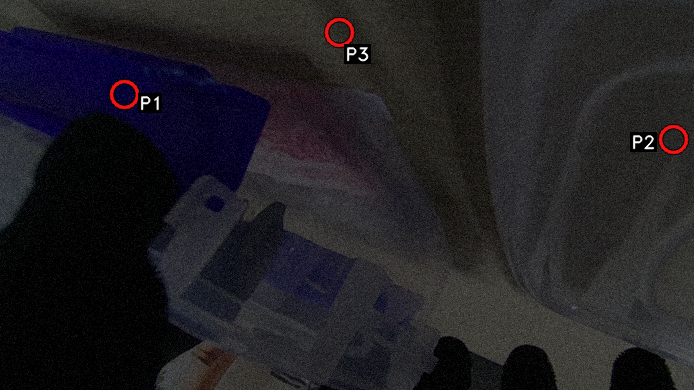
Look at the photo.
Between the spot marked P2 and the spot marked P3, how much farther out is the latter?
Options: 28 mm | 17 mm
28 mm
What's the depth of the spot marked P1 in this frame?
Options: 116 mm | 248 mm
116 mm
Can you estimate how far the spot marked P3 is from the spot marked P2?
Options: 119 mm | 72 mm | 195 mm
72 mm
